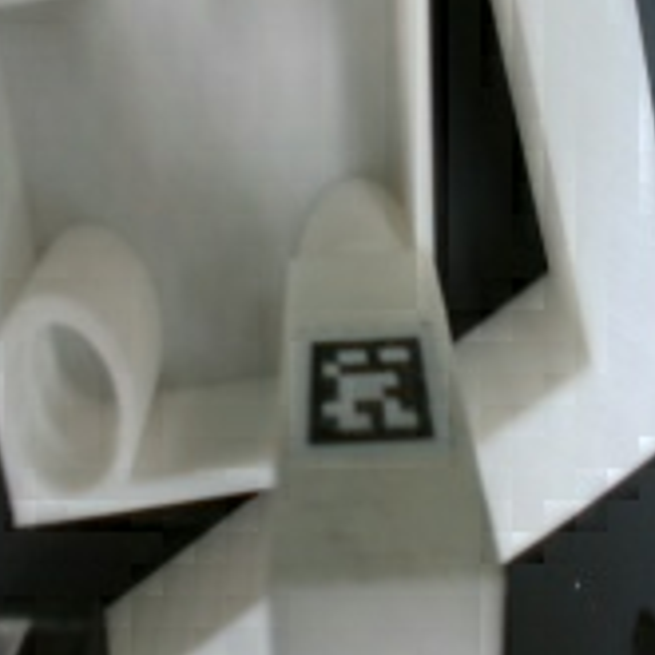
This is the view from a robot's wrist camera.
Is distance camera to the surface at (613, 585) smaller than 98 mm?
no
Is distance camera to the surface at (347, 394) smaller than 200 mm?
yes
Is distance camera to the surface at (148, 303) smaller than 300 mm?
yes
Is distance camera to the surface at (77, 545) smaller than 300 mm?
yes
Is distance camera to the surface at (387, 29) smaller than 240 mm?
yes
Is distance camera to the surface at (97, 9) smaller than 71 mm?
no
